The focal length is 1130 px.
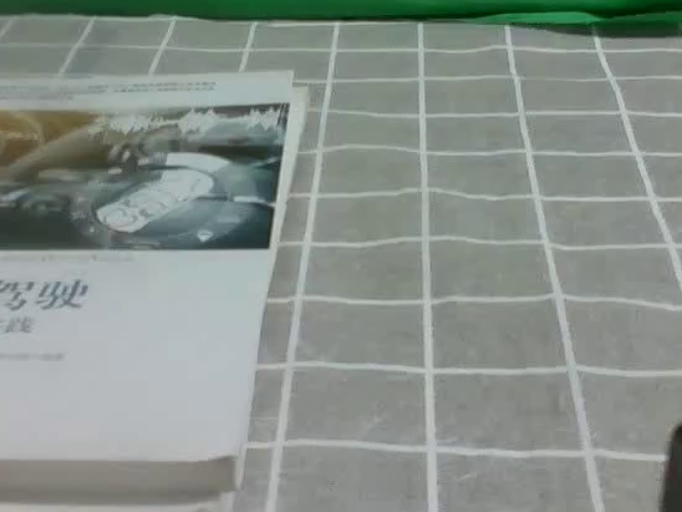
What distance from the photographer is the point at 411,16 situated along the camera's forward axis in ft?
2.037

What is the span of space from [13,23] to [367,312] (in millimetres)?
344

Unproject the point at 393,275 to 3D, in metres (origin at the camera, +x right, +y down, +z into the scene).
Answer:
(0.020, 0.007, 0.417)

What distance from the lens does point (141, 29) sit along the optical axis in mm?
622

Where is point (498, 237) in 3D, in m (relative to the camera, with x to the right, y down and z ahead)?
(0.061, -0.007, 0.436)

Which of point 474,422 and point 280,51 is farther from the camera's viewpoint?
point 280,51

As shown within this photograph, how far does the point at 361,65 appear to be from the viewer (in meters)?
0.573

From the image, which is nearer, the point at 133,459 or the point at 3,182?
the point at 133,459

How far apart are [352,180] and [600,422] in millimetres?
170

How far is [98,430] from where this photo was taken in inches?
12.21

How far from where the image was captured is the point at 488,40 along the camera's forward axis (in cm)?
59.1

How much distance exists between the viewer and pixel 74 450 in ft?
0.993

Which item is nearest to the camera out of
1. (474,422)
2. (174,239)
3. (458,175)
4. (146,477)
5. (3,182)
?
(146,477)

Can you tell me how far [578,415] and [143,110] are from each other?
0.750 ft

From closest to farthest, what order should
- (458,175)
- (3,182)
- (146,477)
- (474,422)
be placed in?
(146,477) → (474,422) → (3,182) → (458,175)

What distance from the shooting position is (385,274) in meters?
0.417

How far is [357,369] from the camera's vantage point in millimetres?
374

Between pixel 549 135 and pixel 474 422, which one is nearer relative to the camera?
pixel 474 422

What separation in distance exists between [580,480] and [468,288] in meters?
0.098

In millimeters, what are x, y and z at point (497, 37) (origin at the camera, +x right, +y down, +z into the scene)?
(83, -115, 594)

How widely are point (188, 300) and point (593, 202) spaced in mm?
181

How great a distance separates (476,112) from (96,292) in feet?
0.746

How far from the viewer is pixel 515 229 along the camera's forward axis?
0.441 meters
